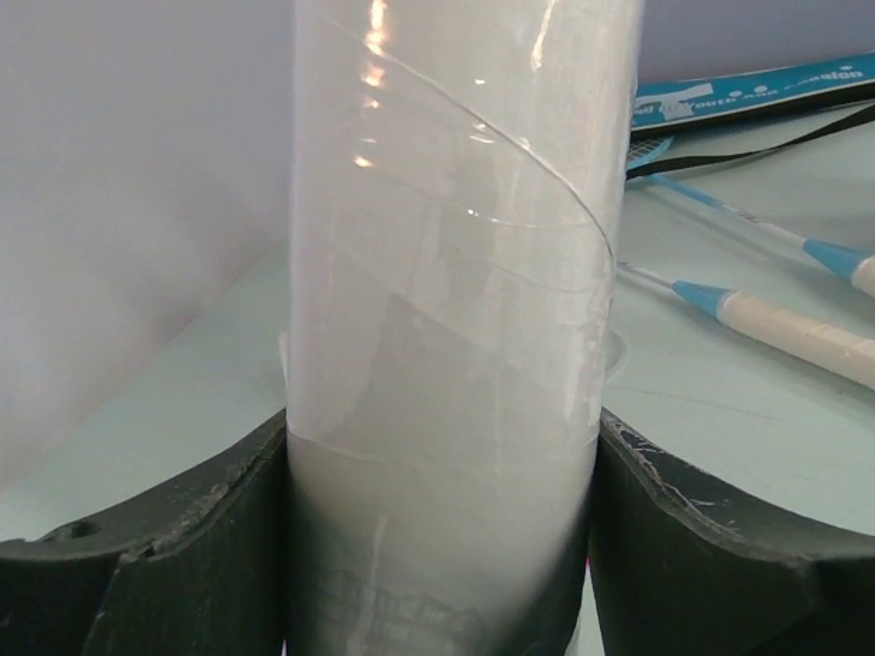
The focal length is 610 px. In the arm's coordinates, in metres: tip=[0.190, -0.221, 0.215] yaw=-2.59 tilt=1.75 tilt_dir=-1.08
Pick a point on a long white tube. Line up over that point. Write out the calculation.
Long white tube: at (463, 96)
Spot straight below the gripper: below the picture
Error right in the picture ≈ 0.030 m
Error up in the picture ≈ -0.022 m, ignoring height (the point only appears above the landing spot because of the viewpoint)
Picture right, in the arm's axes = (cos(yaw), sin(yaw)) = (cos(-2.59), sin(-2.59)) = (-0.852, -0.524)
Picture up, in the arm's axes = (-sin(yaw), cos(yaw)) = (0.524, -0.852)
Move = error right × picture right + error up × picture up = 0.030 × (-0.852, -0.524) + (-0.022) × (0.524, -0.852) = (-0.037, 0.003) m
New position = tip + move = (0.190, -0.221) + (-0.037, 0.003) = (0.153, -0.218) m
Length of the move = √((-0.037)² + 0.003²) = 0.037 m
Lined up already (within 0.02 m)? 0.037 ≥ 0.02, so no
